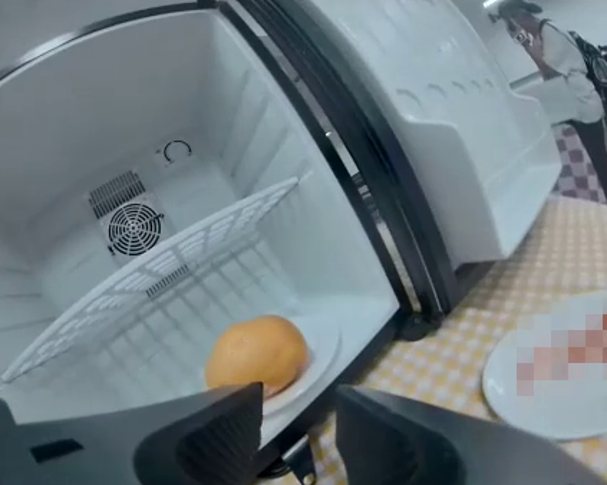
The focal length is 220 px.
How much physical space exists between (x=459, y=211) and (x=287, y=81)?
0.643ft

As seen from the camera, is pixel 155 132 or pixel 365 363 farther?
pixel 155 132

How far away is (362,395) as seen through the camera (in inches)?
2.82

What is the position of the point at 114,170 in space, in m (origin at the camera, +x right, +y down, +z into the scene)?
(-0.300, -0.127, 0.280)

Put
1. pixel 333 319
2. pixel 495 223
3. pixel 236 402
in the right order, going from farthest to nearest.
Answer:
pixel 333 319, pixel 495 223, pixel 236 402

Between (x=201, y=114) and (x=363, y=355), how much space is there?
0.40 meters

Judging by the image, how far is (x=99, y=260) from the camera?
254 mm

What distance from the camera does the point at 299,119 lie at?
0.656 feet

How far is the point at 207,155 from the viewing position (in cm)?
35.3

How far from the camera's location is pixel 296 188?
24.2 centimetres

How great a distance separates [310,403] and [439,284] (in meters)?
0.16

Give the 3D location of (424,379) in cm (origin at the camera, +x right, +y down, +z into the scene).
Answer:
(11.8, 12.8, 16.7)

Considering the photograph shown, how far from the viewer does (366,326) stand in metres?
0.21

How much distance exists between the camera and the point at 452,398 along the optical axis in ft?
0.44

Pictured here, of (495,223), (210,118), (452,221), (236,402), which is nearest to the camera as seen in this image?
(236,402)

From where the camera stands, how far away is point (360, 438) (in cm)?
6.3

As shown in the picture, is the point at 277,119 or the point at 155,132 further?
the point at 155,132

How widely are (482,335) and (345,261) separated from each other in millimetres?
168

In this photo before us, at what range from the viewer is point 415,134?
0.17 meters

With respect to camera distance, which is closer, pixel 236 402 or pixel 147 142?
pixel 236 402

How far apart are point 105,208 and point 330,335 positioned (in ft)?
1.24

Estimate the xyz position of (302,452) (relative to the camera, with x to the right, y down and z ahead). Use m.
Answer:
(-0.001, 0.184, 0.138)

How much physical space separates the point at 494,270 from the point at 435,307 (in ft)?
0.44
